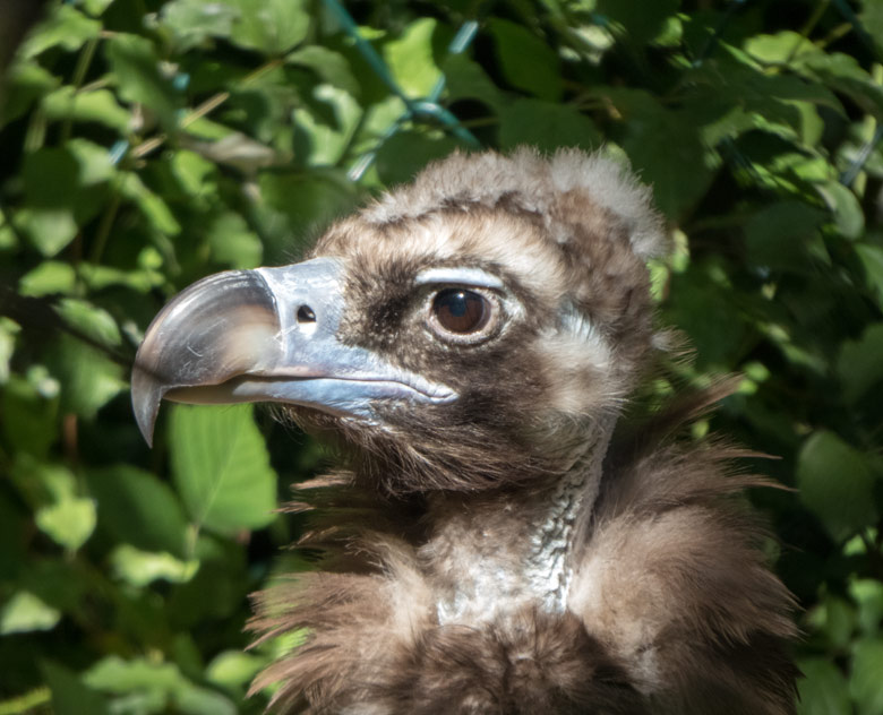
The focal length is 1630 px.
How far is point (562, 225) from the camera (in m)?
0.45
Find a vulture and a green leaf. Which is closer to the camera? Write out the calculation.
Vulture: at (490, 456), depth: about 45.1 cm
Green leaf: at (222, 467), depth: about 58.8 cm
Compare the depths: 45.1 < 58.8
Closer to the camera: vulture
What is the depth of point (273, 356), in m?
0.44
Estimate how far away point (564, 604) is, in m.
0.45
